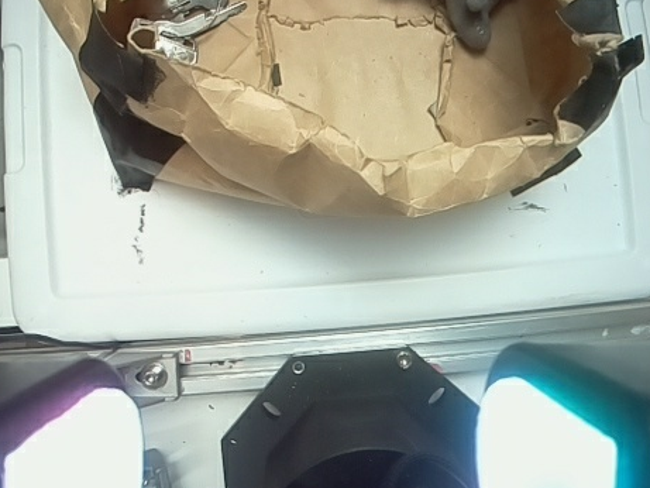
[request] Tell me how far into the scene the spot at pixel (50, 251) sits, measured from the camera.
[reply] Approximately 288 mm.
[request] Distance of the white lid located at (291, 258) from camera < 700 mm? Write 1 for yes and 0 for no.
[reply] 1
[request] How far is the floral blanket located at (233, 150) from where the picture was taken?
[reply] I'd need a view that shows the floral blanket, and this one doesn't.
